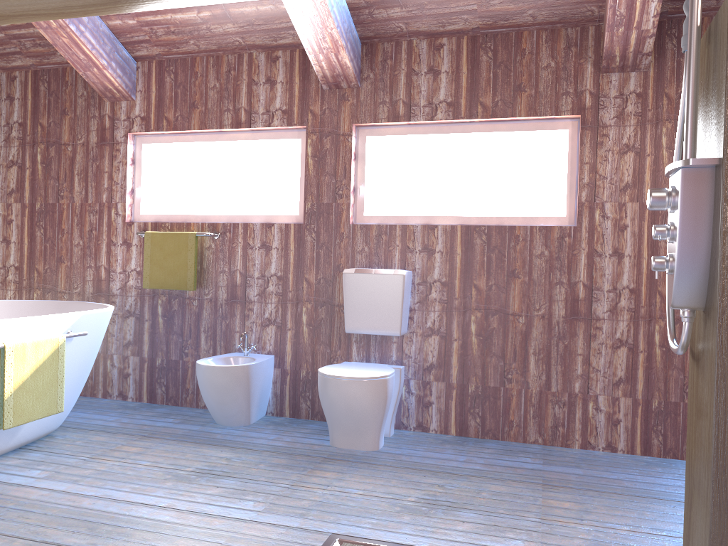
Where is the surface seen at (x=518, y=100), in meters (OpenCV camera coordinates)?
(0.83, -0.93, 3.39)

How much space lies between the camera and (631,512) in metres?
2.44

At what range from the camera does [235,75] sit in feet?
12.8

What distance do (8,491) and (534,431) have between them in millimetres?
2468

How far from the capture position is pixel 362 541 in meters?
2.09

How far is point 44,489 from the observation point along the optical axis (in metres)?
2.49

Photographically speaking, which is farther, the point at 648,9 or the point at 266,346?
the point at 266,346

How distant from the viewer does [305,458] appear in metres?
2.99

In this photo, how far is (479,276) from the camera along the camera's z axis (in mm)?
3449

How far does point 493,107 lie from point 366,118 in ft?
2.37

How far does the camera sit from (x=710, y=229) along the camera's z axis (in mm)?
1309

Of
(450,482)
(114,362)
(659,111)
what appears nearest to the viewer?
(450,482)

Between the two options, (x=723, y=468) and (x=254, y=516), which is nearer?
(x=723, y=468)

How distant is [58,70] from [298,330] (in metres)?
2.46

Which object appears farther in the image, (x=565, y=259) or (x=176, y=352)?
(x=176, y=352)

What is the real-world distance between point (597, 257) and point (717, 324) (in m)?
2.10

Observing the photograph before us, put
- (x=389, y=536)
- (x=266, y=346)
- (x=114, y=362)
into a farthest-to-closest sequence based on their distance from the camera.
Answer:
(x=114, y=362)
(x=266, y=346)
(x=389, y=536)

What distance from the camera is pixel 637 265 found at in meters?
3.21

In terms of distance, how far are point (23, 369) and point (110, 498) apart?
71cm

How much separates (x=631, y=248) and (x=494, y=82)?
114 cm

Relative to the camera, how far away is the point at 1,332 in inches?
102

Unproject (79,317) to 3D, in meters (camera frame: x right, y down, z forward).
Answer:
(-1.39, 0.22, 3.09)

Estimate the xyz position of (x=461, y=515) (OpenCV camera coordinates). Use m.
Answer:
(0.37, 0.91, 2.35)
